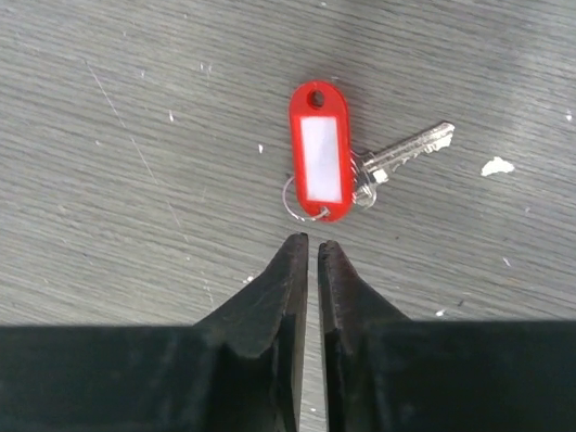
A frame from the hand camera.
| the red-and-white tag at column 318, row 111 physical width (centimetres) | 1.9 |
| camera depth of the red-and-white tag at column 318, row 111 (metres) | 0.151 |
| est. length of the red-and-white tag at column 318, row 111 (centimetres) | 4.8 |
